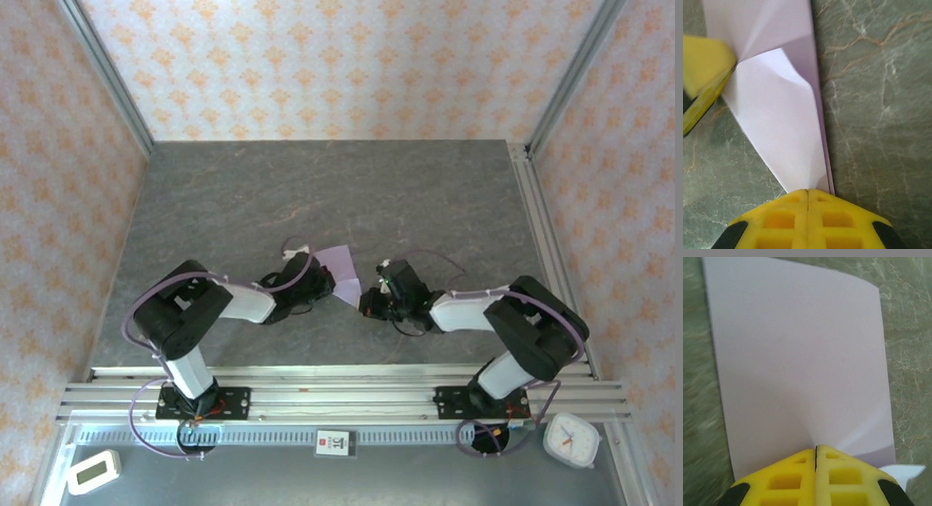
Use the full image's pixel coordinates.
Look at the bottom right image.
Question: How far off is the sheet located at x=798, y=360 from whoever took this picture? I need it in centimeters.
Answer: 9.7

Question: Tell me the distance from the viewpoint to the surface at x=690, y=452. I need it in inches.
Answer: 2.7

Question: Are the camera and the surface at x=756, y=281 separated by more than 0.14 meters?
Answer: No.

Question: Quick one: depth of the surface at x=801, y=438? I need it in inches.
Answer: 3.7

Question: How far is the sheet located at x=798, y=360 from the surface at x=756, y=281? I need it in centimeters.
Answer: 3.8

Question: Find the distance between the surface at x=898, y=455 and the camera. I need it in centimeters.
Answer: 14.1

